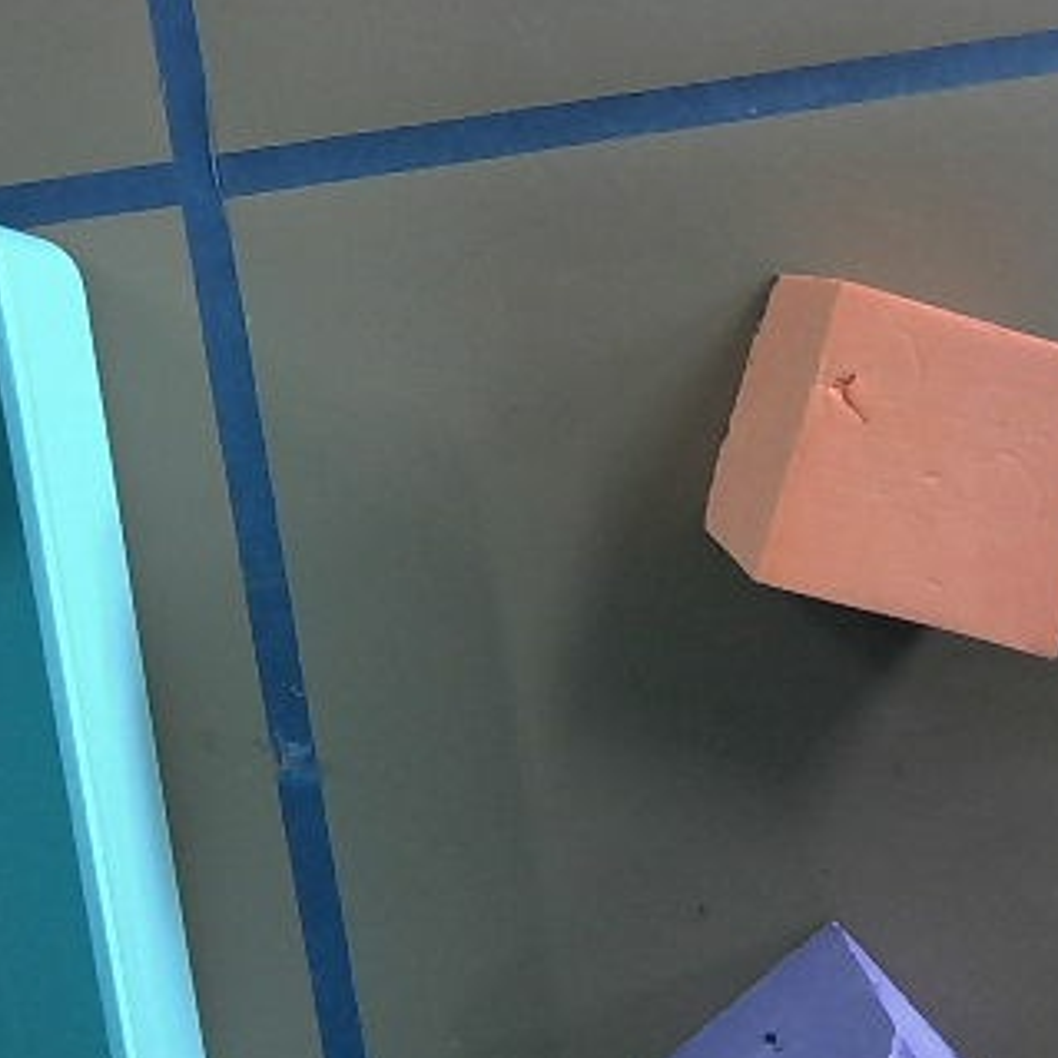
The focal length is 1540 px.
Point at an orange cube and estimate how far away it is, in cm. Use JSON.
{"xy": [917, 462], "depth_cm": 29.7}
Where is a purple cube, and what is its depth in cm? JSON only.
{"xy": [820, 1049], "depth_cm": 33.2}
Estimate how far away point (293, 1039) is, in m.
0.364
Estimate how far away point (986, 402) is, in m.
0.297
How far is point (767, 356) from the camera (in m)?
0.336
